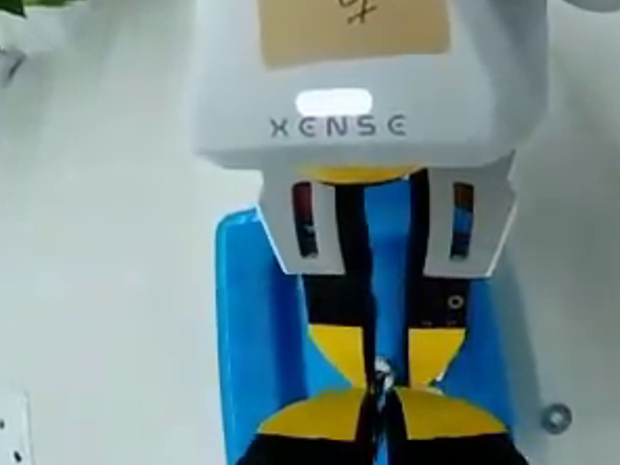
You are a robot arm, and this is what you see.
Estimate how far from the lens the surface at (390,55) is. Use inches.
2.0 in

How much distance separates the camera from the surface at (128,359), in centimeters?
27.0 cm

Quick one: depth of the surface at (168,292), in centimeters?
27.8 cm

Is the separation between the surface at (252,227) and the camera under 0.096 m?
no

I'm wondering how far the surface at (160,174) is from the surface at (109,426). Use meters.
0.183 m

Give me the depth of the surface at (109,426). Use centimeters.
25.8 cm

